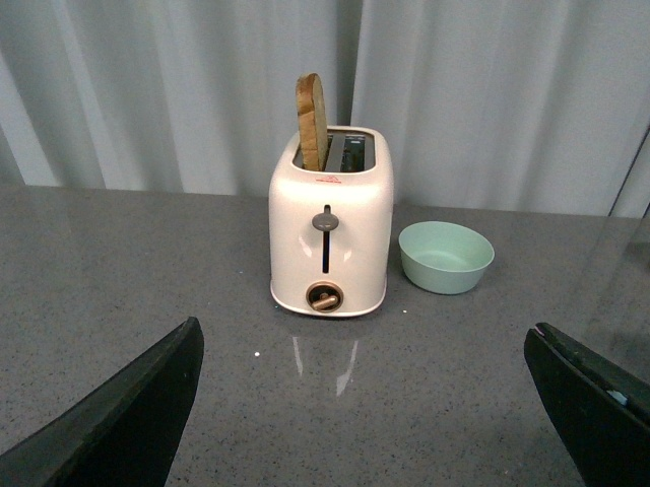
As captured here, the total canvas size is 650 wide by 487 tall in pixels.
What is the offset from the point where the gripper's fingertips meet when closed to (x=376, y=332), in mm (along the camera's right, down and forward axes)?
(48, 70, 344)

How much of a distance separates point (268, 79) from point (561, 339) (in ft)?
2.032

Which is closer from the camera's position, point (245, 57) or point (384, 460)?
point (384, 460)

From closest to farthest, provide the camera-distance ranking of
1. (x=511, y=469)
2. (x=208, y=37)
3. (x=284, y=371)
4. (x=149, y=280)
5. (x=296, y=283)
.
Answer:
1. (x=511, y=469)
2. (x=284, y=371)
3. (x=296, y=283)
4. (x=149, y=280)
5. (x=208, y=37)

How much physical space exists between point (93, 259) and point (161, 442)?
0.565m

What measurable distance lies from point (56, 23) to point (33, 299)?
0.421 m

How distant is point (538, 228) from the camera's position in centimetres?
66.2

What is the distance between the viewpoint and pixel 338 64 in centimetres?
61.8

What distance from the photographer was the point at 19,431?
0.335 metres

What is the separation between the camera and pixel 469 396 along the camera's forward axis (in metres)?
0.373

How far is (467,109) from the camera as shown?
2.063 ft

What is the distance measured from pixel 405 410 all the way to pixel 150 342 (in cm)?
26.9

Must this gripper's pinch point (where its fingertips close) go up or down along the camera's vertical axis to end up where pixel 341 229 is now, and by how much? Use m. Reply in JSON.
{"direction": "up", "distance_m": 0.040}

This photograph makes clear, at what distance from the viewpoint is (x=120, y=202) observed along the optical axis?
0.731 metres

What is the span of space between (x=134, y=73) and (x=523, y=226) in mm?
683

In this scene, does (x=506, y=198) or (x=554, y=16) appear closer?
(x=554, y=16)

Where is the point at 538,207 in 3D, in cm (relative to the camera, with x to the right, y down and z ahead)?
(37.6, -7.4, 70.8)

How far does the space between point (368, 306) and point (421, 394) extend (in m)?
0.108

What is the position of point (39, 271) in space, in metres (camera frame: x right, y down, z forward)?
(-0.382, 0.030, 0.537)

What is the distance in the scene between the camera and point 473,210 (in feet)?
2.364

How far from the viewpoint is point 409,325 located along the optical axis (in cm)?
45.6

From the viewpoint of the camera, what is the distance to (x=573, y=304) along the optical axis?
49.3 centimetres

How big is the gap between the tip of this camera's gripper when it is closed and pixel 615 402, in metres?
0.053

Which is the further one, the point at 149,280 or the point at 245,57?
the point at 245,57

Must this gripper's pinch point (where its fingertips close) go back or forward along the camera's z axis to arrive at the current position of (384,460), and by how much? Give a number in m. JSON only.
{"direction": "forward", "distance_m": 0.217}

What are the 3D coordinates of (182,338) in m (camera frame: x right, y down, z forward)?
(-0.031, 0.020, 0.089)

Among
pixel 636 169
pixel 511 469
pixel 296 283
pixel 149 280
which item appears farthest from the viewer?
pixel 636 169
